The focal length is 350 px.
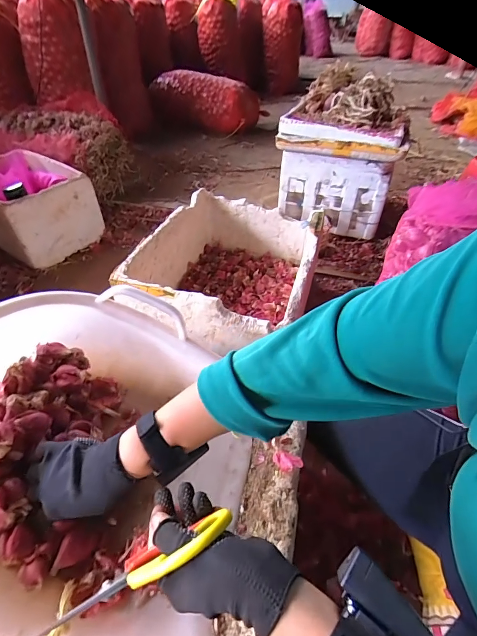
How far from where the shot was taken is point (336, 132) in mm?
1220

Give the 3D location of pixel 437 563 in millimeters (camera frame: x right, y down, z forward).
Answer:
(283, 349, 498)

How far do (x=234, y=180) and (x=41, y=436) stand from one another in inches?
67.70

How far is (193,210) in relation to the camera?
1143 mm

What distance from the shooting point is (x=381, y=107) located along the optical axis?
1.313m

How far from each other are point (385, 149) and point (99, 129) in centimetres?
112.7

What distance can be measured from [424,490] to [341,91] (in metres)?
1.473

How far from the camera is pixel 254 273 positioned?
3.840 ft

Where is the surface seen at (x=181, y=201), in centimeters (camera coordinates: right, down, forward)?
(-26.1, -53.3, 159.5)

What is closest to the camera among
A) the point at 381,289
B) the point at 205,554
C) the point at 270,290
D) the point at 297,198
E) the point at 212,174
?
the point at 205,554

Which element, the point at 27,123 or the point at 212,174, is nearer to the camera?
the point at 27,123

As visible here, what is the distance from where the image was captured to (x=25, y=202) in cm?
112.9

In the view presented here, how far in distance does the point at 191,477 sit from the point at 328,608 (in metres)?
0.235

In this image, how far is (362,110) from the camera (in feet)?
4.166

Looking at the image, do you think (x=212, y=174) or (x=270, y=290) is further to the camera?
(x=212, y=174)

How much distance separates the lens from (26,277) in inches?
47.60

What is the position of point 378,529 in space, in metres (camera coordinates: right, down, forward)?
(0.267, 0.404, 0.668)

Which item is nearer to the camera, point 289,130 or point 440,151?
point 289,130

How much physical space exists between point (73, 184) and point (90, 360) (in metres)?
0.919

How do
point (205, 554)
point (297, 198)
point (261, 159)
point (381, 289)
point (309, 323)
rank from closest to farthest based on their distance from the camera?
point (205, 554), point (381, 289), point (309, 323), point (297, 198), point (261, 159)

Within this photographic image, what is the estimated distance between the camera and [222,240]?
4.233 ft

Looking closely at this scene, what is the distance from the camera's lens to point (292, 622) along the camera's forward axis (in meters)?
0.246

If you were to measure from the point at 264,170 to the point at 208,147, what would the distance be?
460 mm
